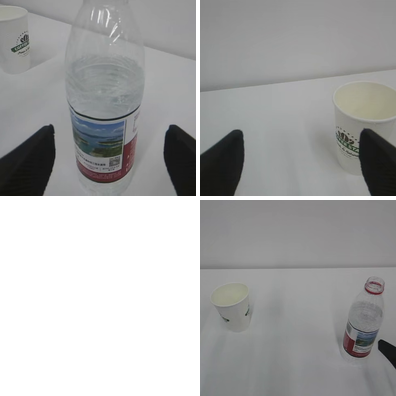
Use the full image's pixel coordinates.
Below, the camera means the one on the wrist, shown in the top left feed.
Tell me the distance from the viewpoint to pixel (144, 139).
Approximately 29.2 cm.
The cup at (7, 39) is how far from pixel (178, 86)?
Approximately 33.5 cm.
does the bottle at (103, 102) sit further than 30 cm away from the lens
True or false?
False.
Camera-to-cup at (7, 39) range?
Approximately 38.0 cm.
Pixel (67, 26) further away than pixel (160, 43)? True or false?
True.
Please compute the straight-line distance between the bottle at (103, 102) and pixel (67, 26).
Approximately 57.7 cm.
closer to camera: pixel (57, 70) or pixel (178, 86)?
Pixel (178, 86).
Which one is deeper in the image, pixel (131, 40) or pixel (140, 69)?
Pixel (131, 40).
